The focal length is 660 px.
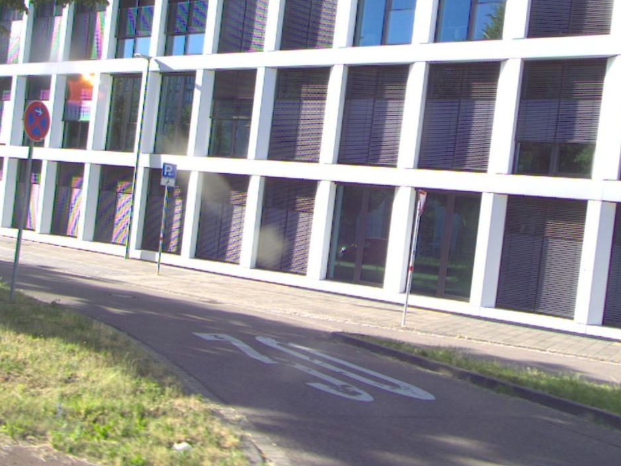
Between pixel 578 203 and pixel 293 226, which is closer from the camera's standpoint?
pixel 578 203

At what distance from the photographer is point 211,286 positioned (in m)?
18.4

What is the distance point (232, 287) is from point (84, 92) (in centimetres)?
1276

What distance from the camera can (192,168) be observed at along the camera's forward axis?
23.1 metres

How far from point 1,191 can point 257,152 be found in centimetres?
1388

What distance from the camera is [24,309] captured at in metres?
9.57

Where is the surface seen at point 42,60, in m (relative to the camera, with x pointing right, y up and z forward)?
(-11.30, 7.01, 28.69)

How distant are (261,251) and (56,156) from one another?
11008mm

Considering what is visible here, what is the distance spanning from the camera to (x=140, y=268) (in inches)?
847

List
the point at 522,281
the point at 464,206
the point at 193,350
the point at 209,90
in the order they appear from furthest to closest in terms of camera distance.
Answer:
the point at 464,206
the point at 209,90
the point at 522,281
the point at 193,350

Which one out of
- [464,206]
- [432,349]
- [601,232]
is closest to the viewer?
[432,349]

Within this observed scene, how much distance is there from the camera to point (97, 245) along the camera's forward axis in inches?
1006

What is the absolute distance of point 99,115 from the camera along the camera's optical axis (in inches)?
1026

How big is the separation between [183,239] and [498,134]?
11.6 metres

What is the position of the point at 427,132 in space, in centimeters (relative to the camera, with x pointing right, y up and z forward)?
(332, 273, 1847)

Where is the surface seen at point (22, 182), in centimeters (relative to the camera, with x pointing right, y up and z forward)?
(-1225, 205, 2882)

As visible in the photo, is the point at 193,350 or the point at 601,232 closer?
the point at 193,350

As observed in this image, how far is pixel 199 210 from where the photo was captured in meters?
23.0

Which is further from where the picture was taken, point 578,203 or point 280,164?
point 280,164

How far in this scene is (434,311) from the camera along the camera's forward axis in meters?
17.8

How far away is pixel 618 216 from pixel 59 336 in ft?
43.0

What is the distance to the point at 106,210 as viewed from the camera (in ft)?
84.8

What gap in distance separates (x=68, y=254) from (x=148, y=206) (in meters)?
3.23
